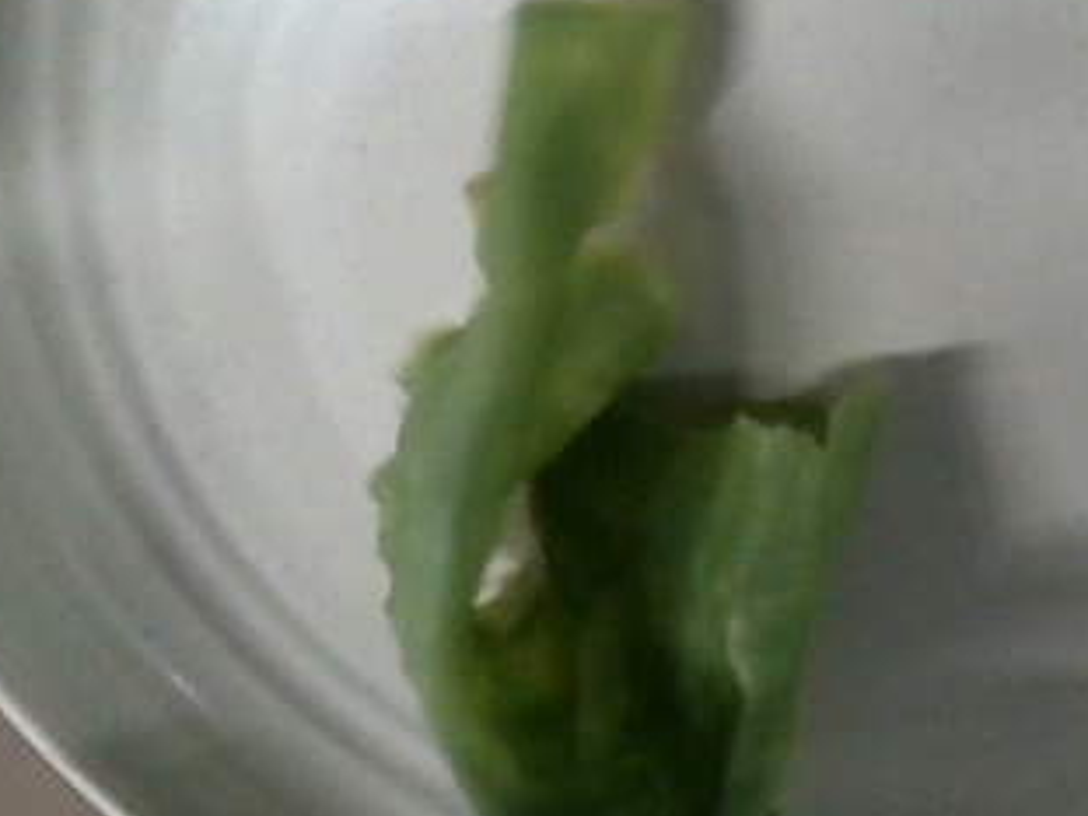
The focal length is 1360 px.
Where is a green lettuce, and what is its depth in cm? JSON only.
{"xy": [603, 537], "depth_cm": 13.4}
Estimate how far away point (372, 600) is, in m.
0.161
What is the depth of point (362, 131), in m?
0.134
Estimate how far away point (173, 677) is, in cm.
16.2
